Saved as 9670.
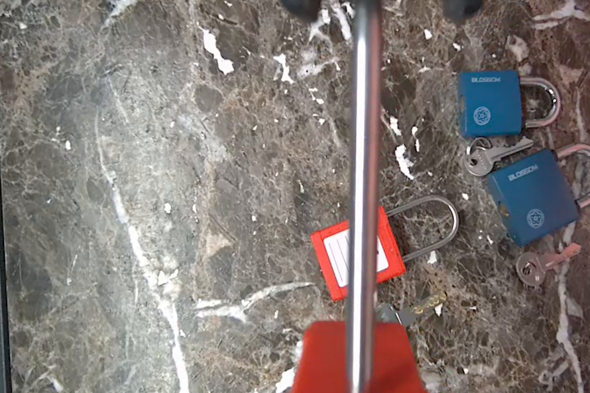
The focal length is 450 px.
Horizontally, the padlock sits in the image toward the right.
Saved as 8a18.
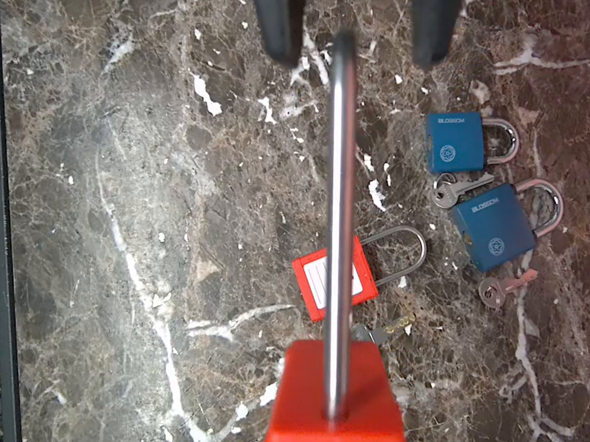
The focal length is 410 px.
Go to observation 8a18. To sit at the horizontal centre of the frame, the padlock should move left.
